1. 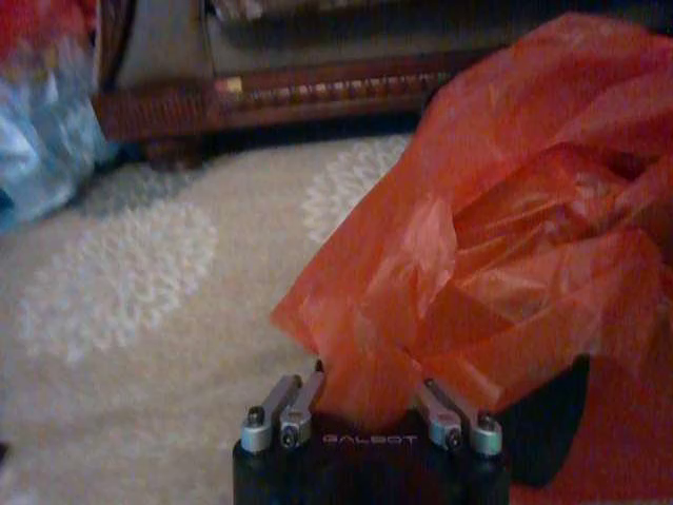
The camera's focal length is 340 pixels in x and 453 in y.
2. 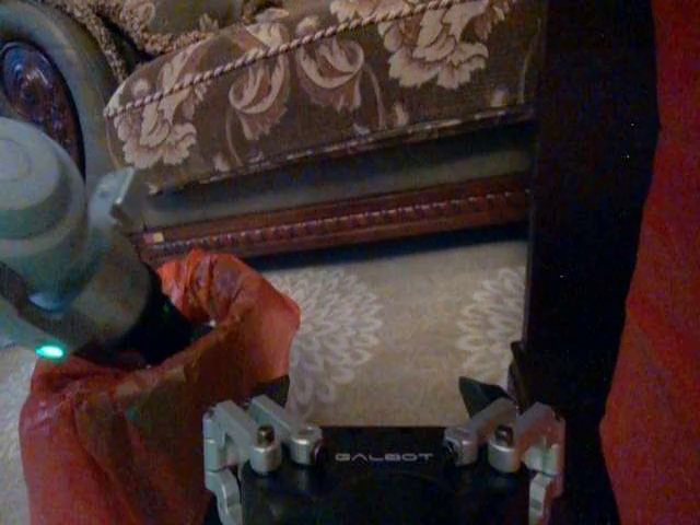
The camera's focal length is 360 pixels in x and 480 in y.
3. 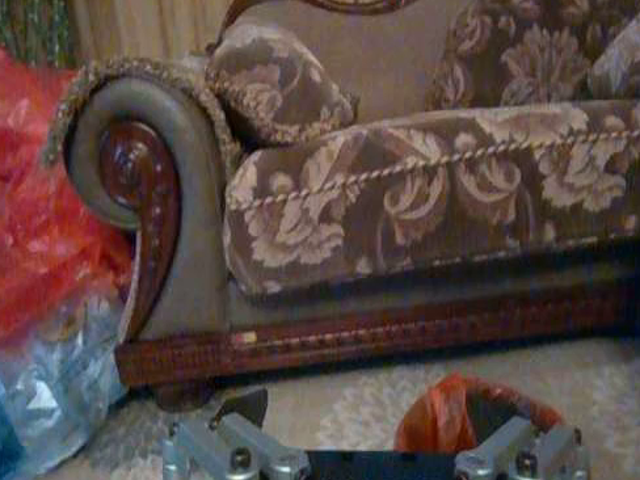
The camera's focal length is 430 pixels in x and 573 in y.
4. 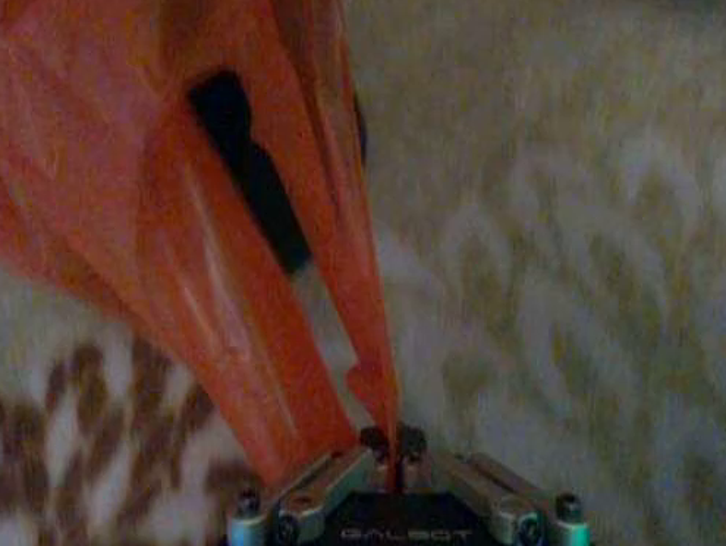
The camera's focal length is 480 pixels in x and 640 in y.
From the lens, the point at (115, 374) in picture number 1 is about 48.5cm away.
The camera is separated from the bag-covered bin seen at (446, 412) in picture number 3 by 57.6cm.
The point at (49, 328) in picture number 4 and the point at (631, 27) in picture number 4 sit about 46.7cm from each other.
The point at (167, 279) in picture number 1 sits 59.9cm from the camera.
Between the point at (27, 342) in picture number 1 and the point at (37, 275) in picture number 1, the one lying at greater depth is the point at (37, 275) in picture number 1.
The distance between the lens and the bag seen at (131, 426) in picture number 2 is 31.7cm.
